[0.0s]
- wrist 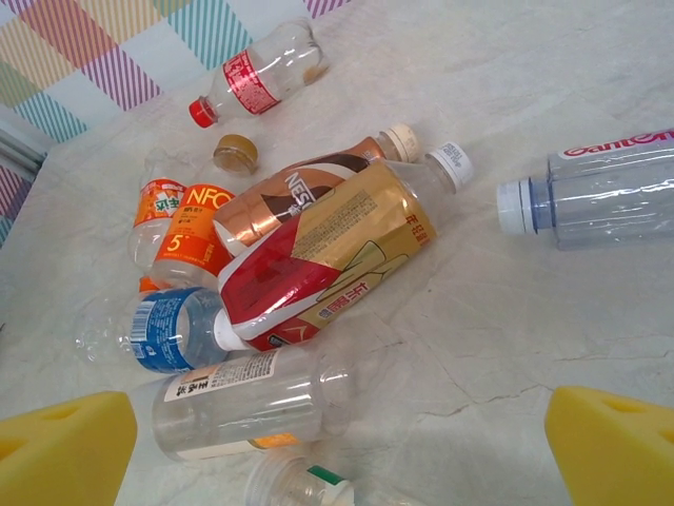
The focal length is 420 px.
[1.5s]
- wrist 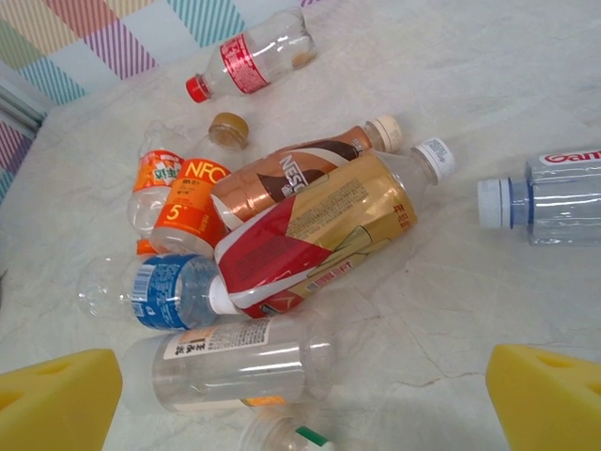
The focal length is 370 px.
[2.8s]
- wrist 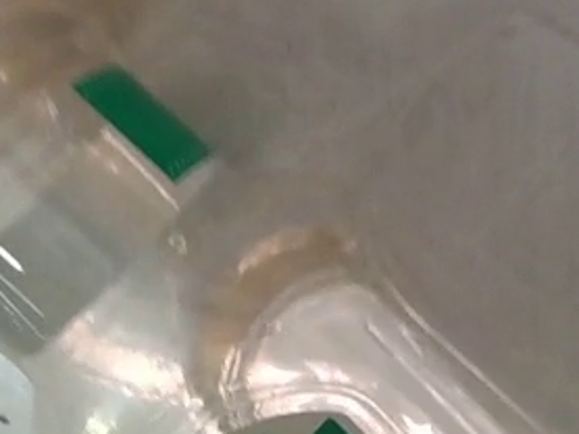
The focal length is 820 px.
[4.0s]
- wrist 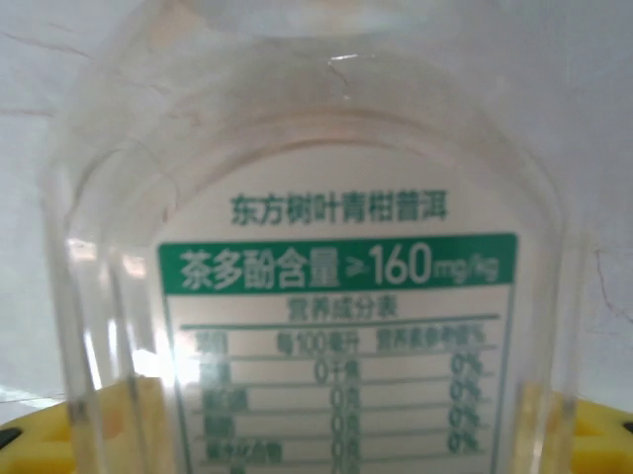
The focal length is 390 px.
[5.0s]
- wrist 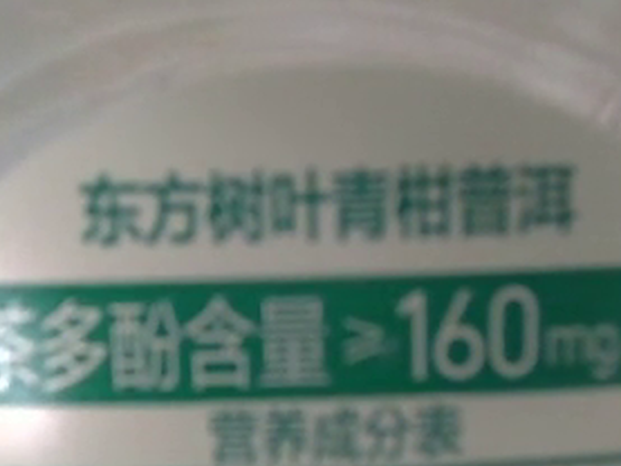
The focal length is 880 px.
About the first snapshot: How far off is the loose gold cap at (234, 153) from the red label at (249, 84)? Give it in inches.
Close to 3.2 in.

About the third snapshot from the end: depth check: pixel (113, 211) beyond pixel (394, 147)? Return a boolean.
false

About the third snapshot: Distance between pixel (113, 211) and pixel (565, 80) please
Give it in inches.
I get 3.0 in.

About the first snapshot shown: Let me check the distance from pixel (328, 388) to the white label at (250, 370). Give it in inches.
Just about 1.8 in.

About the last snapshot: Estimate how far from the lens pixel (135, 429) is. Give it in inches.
1.5 in or so.

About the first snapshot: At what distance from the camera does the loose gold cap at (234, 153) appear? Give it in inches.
It's about 15.5 in away.

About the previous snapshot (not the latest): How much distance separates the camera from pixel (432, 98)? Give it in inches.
That's 3.4 in.

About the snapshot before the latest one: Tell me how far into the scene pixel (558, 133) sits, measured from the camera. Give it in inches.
Estimated at 3.4 in.

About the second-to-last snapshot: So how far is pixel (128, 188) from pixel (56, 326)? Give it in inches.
Just about 1.8 in.

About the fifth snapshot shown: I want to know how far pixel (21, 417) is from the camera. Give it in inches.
Maybe 1.5 in.

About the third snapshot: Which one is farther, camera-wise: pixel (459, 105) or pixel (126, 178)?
Pixel (459, 105).

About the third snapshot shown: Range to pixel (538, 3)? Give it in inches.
About 5.1 in.

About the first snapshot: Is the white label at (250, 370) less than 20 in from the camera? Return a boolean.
true

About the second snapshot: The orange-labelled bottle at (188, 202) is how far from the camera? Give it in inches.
About 12.7 in from the camera.

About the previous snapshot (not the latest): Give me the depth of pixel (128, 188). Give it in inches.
Pixel (128, 188) sits about 3.7 in away.

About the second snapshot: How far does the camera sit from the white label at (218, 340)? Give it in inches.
9.8 in, roughly.

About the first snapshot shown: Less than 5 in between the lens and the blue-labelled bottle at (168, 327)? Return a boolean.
false

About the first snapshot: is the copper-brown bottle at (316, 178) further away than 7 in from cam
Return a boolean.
true

